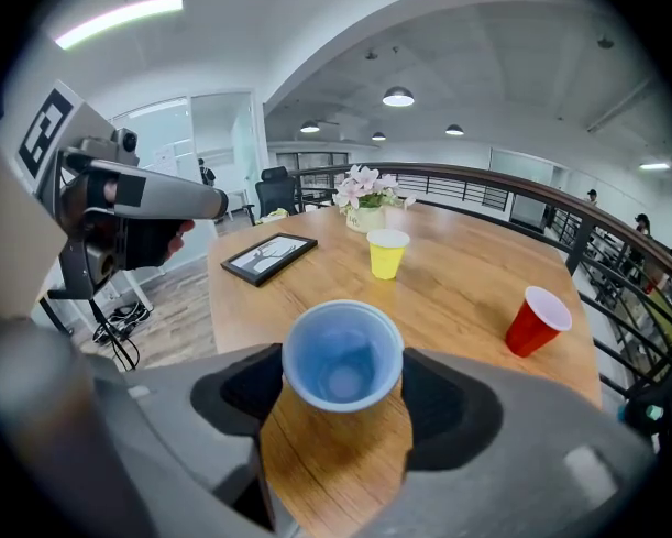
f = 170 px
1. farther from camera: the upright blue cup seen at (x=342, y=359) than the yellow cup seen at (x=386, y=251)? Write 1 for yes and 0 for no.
0
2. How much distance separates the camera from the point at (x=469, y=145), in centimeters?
345.4 cm
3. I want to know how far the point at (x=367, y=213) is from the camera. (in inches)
18.1 in
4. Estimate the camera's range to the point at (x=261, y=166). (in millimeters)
2301 mm
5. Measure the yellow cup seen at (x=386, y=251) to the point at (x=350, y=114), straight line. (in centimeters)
636.9 cm
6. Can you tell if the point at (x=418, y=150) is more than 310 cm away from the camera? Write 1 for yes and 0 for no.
1
